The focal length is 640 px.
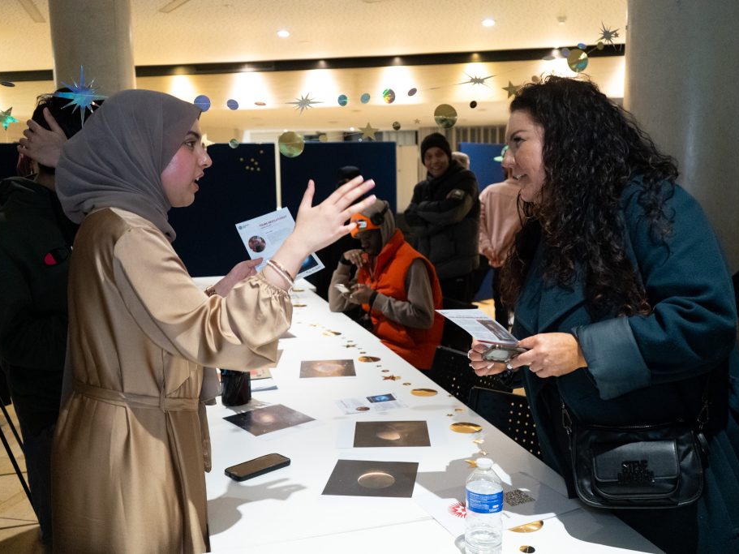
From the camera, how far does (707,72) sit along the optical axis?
2648 mm

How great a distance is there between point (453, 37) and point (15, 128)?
6.59 meters

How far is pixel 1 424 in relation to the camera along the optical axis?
460 cm

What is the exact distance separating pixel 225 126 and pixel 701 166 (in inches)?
496

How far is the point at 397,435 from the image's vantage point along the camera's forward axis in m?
1.93

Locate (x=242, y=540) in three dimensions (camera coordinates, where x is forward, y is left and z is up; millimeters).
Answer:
(1376, 272, -568)

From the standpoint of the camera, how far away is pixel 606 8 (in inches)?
279

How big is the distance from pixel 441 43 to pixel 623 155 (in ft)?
26.6

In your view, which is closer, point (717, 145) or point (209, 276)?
point (717, 145)

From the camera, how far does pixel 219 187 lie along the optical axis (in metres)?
5.88

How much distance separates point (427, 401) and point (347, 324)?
145cm

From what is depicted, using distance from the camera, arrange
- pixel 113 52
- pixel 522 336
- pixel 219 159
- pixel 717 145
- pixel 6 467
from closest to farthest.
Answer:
pixel 522 336
pixel 717 145
pixel 6 467
pixel 113 52
pixel 219 159

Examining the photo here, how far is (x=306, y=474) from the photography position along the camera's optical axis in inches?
66.4

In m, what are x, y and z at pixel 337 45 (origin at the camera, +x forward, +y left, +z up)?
(8.94, 0.45, 3.26)

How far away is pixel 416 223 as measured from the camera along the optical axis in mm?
5344

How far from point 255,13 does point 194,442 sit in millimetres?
6665

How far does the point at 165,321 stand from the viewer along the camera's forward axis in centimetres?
126

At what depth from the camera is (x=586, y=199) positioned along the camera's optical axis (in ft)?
4.78

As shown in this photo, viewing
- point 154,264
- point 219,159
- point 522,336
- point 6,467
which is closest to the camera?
point 154,264

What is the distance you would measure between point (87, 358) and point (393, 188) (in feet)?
16.0

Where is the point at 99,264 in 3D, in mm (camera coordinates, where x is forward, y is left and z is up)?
(1313, 552, 27)

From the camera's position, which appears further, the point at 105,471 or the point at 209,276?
the point at 209,276

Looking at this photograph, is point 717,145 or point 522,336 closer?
point 522,336
